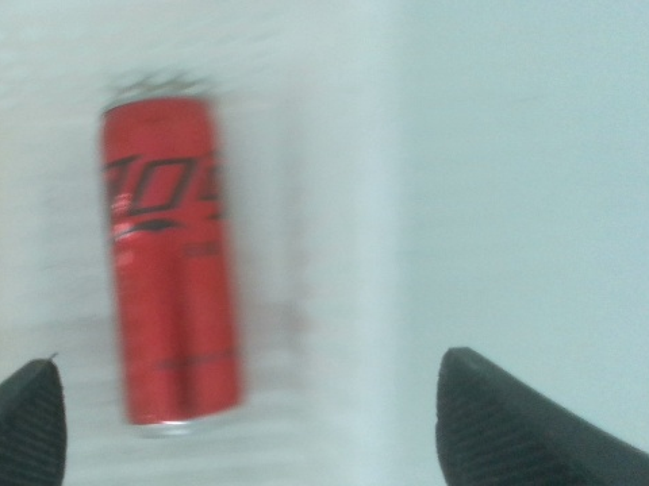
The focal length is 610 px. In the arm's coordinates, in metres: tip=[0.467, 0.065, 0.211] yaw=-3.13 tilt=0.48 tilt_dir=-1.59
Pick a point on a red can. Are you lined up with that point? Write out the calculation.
Red can: pixel (177, 323)
Spot straight below the gripper: (241, 344)
Gap right in the image ≈ -0.025 m
Gap up in the image ≈ 0.010 m
Image right, in the arm's axes = (cos(yaw), sin(yaw)) = (cos(-3.13), sin(-3.13)) = (-1.000, -0.012)
Image up, in the arm's axes = (-sin(yaw), cos(yaw)) = (0.012, -1.000)
Move = gap right × image right + gap up × image up = -0.025 × (-1.000, -0.012) + 0.010 × (0.012, -1.000) = (0.025, -0.010) m
Target = tip + move = (0.467, 0.065) + (0.025, -0.010) = (0.492, 0.055) m
Length of the move = √(0.025² + (-0.010)²) = 0.027 m
Lined up (within 0.02 m)? 0.027 ≥ 0.02, so no
